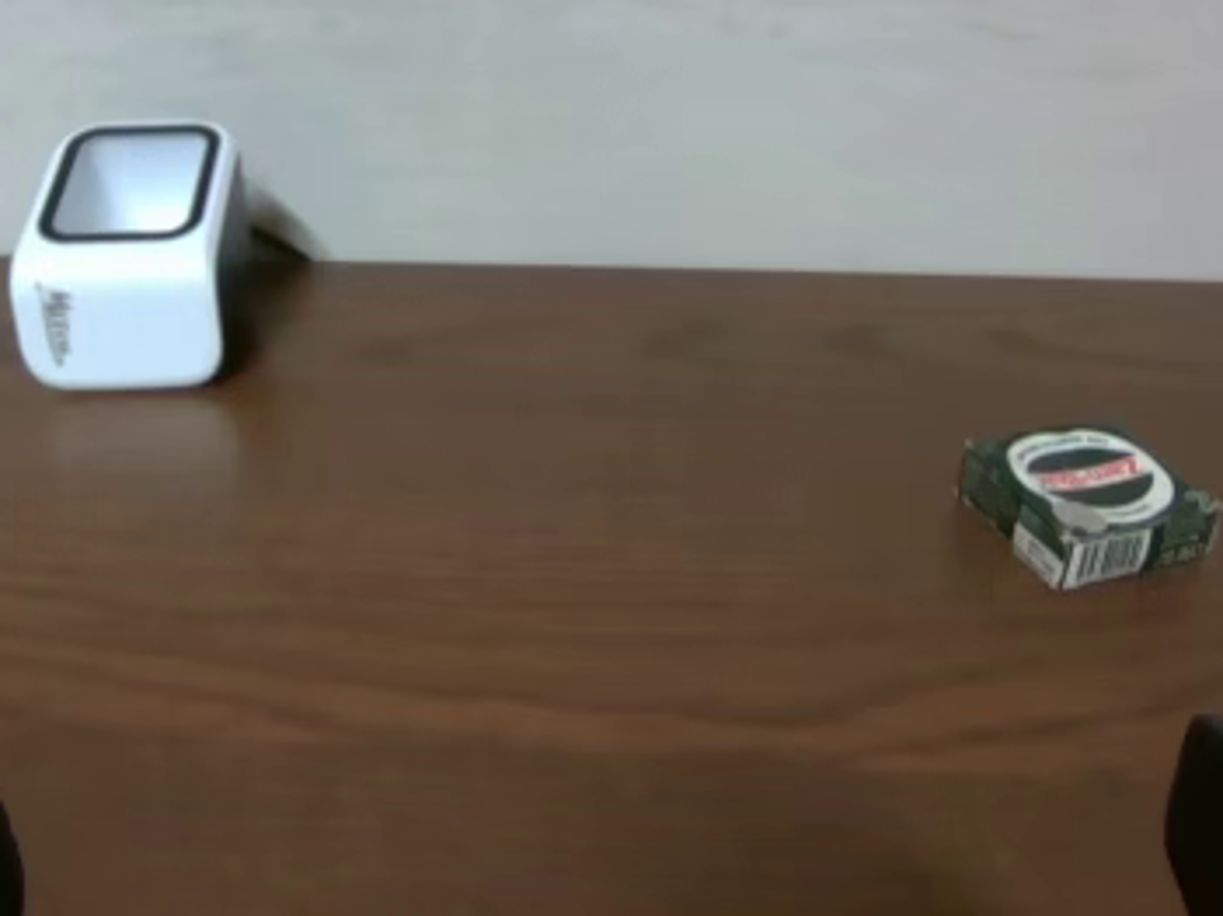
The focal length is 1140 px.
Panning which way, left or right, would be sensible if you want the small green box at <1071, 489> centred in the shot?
Right
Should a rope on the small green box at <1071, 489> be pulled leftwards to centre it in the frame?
Yes
